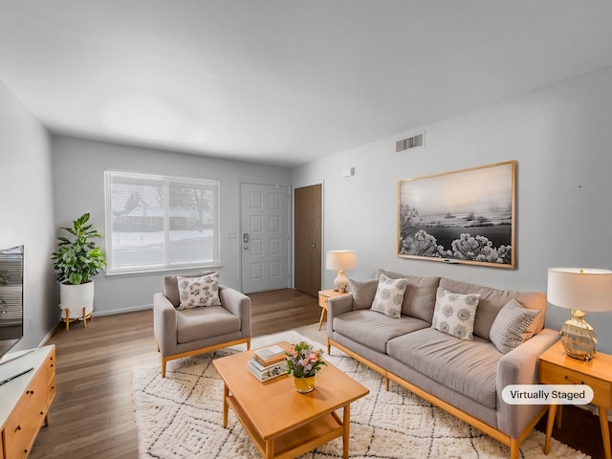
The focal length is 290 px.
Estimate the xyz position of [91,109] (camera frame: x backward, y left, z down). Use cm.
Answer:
(-303, 222, -124)

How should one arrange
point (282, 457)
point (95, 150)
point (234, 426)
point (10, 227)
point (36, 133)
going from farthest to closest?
1. point (95, 150)
2. point (36, 133)
3. point (10, 227)
4. point (234, 426)
5. point (282, 457)

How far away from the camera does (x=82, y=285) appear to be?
12.3 feet

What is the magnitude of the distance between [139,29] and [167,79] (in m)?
0.63

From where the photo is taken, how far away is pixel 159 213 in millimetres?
4777

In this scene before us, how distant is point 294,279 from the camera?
611cm

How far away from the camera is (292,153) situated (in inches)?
191

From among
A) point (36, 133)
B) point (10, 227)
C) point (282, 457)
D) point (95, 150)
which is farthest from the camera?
point (95, 150)

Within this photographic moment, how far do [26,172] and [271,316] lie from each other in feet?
10.7

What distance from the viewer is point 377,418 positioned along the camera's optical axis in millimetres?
2094

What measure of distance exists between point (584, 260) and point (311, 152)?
11.8 ft

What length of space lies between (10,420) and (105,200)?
11.6 feet

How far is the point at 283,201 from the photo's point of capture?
6074mm

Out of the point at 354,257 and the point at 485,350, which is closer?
the point at 485,350

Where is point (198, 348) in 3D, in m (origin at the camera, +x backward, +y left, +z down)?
(-2.78, 1.02, 1.13)

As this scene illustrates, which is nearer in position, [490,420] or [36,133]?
[490,420]

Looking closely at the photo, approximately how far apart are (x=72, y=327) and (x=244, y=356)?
119 inches

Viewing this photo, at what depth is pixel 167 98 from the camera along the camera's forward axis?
9.04ft

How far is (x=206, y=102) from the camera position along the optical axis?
2.85 metres

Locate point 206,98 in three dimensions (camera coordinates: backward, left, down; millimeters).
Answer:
(-2748, 938, -1234)

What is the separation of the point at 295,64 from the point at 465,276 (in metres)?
2.61

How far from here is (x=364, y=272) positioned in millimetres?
4266

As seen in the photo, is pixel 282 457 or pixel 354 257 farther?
pixel 354 257
